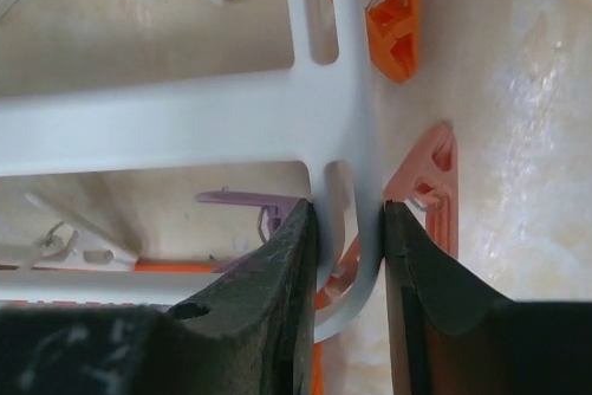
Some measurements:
Q1. If the image were flipped so that left becomes right, which side of the white clothespin at (88, 251) would the orange clothespin at (390, 12) be on, right or left?
A1. left

Q2. A hand sweeping in sideways from the right side of the frame would come level with which one first, the orange clothespin at (390, 12) or the white clothespin at (88, 251)?
A2. the orange clothespin

